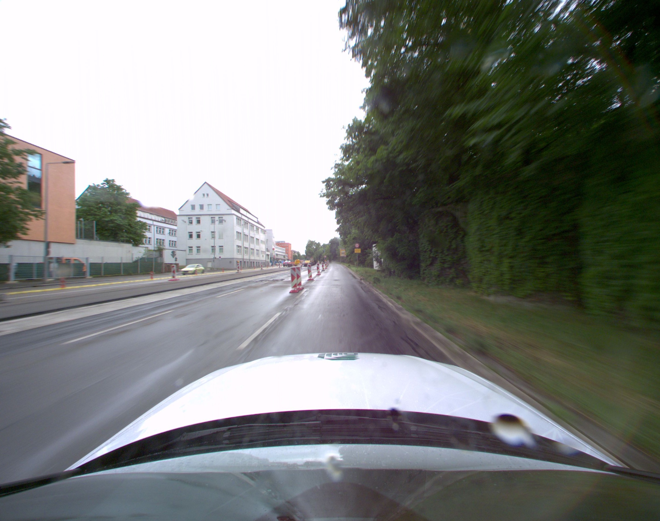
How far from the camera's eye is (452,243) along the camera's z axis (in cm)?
1160

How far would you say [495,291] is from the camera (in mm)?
8235

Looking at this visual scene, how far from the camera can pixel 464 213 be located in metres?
11.4

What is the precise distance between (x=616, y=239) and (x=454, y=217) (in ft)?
23.6

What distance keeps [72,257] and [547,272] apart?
3951 centimetres

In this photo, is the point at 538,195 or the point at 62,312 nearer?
the point at 538,195

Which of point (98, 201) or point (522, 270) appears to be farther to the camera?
point (98, 201)

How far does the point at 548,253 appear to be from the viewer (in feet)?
22.1

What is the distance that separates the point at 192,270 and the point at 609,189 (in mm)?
39914

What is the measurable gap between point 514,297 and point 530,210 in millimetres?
2611

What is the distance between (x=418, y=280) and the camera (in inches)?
555

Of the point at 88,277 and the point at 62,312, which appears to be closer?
the point at 62,312

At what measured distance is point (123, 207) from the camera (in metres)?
46.4

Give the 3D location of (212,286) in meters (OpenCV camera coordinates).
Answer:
(-8.06, 1.76, 16.37)

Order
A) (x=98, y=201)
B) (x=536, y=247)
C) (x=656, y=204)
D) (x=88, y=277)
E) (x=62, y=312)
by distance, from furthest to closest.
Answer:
(x=98, y=201) > (x=88, y=277) > (x=62, y=312) > (x=536, y=247) > (x=656, y=204)

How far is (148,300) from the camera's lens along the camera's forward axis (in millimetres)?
10284

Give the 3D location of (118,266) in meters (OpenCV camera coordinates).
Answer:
(-26.49, 0.88, 30.22)

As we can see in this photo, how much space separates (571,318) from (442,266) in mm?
6340

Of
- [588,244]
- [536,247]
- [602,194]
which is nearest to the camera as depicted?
[602,194]

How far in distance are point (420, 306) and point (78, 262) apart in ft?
114

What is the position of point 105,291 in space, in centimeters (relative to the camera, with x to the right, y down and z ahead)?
(-1190, 165, 1283)

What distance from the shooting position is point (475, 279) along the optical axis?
9.25 m

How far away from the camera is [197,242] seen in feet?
208
